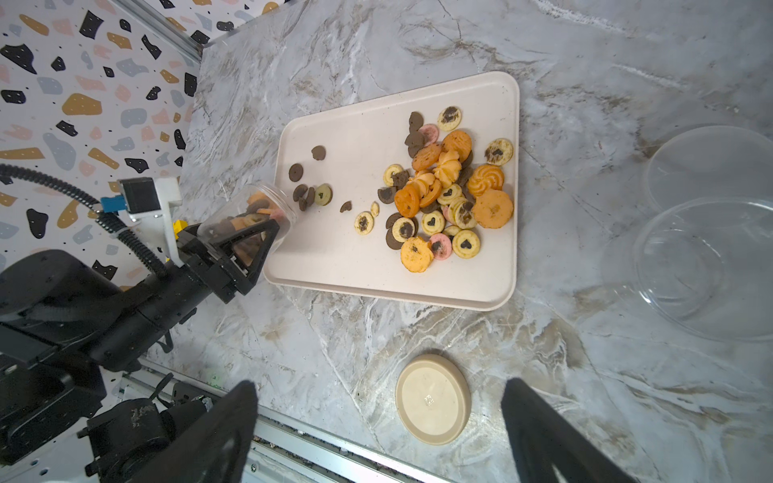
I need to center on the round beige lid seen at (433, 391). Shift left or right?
right
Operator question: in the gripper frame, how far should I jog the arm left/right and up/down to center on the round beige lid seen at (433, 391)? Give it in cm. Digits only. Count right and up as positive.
6, -18
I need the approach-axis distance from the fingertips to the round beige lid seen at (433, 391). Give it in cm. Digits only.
13
